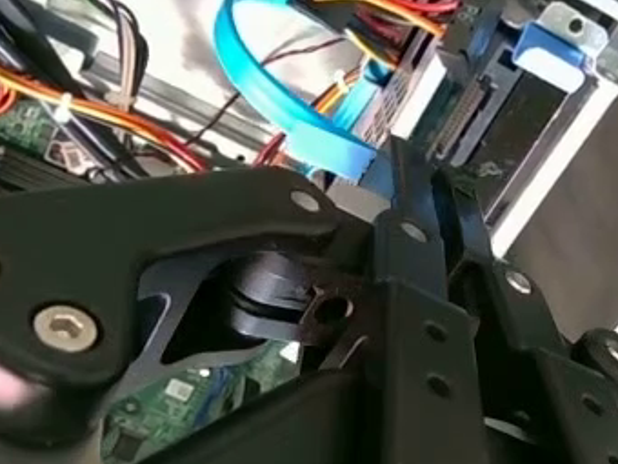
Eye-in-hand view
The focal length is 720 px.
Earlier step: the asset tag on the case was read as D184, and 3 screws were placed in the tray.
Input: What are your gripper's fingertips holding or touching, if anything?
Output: My fingertips appear to be at the blue end of a flat cable.
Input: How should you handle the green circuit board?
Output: Gently, without pressing on its components.
Input: Between the carrier at (x=553, y=53) and the spot at pixel (x=2, y=128), how far is it in cm? Return JSON.
Output: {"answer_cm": 26.1}
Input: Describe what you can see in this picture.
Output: Black gripper fingers reach into an open computer-like metal case with a blue flat cable, colourful wires, green circuit boards and a blue-ended part at the upper right.
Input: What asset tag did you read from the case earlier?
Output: The asset tag I read was D184.
Input: For the spot at pixel (x=524, y=381) and the spot at (x=475, y=4), whose distance to the camera is larger? Return JSON.
Output: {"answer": "spot at (x=475, y=4)"}
